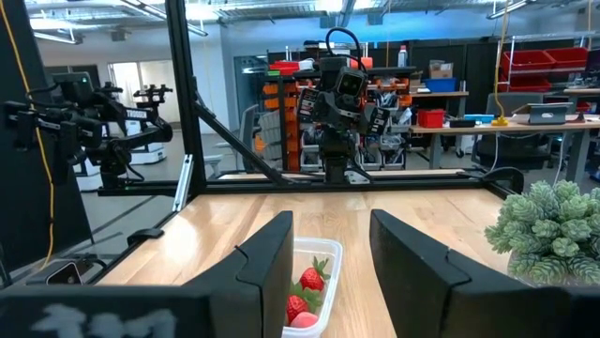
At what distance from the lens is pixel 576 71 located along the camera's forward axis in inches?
167.92

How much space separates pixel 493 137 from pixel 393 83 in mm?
1127

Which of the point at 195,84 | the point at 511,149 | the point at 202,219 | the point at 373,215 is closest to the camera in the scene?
the point at 373,215

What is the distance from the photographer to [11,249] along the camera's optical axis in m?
1.77

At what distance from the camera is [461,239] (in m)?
0.50

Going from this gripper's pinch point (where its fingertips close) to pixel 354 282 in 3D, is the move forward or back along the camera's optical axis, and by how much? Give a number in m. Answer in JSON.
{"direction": "forward", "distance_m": 0.296}

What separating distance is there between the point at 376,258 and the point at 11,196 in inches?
95.42

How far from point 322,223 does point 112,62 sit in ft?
17.78

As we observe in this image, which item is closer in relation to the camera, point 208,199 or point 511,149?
point 208,199

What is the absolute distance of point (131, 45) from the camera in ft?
15.42

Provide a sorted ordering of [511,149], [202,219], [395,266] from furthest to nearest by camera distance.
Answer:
[511,149] > [202,219] > [395,266]

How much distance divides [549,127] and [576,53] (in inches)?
128.17

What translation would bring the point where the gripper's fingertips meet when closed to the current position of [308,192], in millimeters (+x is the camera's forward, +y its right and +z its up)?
(666, 9, -36)

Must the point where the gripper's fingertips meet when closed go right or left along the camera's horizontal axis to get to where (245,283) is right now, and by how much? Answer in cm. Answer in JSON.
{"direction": "left", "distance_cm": 2.1}

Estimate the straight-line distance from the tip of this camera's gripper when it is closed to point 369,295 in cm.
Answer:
31.1

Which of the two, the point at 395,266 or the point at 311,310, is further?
the point at 311,310

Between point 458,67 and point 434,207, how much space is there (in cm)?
470.2

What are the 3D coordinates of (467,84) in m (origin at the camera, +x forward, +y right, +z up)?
(4.557, 2.507, 1.306)

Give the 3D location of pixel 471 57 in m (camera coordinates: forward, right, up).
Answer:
(4.508, 2.539, 1.686)

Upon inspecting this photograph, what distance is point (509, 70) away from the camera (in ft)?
14.23

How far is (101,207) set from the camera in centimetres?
274.4

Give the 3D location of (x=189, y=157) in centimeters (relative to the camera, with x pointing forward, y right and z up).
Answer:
(72.7, -26.7, 3.2)

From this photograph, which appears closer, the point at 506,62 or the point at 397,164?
the point at 397,164

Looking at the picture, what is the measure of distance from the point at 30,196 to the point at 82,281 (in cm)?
202.1

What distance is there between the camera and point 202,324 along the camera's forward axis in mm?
36

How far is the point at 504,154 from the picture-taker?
2.63 metres

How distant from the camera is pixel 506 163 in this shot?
2.67 meters
